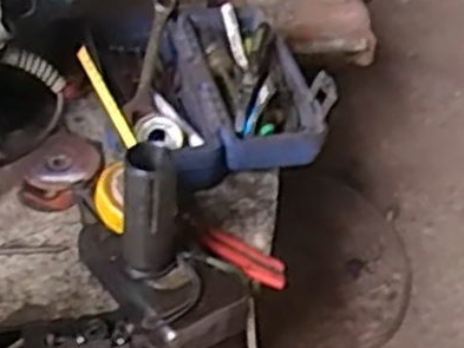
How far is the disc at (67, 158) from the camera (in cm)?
96.4
